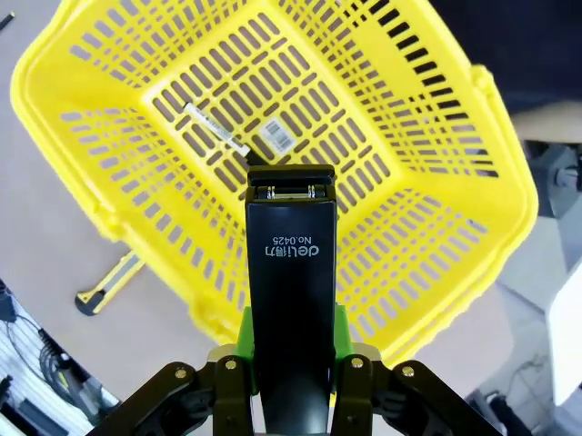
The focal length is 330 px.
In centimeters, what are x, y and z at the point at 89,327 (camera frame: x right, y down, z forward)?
(-28.5, 14.4, 39.3)

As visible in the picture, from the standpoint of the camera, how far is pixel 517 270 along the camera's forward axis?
1617 mm

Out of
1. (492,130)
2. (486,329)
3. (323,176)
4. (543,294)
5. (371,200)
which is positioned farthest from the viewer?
(543,294)

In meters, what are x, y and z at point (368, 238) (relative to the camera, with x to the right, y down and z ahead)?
(0.085, 0.014, 0.355)

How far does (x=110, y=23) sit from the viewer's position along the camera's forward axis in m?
0.182

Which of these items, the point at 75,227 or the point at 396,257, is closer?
the point at 396,257

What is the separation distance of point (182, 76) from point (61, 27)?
0.191m

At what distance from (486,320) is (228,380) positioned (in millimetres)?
556

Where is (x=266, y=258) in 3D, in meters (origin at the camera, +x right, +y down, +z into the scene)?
(-0.007, 0.009, 0.094)

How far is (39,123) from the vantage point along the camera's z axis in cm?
16.0

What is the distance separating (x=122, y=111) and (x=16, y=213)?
23.5 cm

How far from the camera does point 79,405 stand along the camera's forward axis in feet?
1.736

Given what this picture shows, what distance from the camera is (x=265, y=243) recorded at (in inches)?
3.64

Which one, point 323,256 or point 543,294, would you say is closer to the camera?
point 323,256

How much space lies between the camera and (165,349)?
0.417 metres

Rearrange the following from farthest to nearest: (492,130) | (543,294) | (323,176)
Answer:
(543,294)
(492,130)
(323,176)

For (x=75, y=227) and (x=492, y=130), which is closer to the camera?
(x=492, y=130)

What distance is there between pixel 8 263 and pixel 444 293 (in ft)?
1.778

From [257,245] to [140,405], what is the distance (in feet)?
0.192

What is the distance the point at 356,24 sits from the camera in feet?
0.824

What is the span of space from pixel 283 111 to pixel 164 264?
0.766 ft

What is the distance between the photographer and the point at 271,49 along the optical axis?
0.335 m

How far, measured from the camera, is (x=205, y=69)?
330 mm
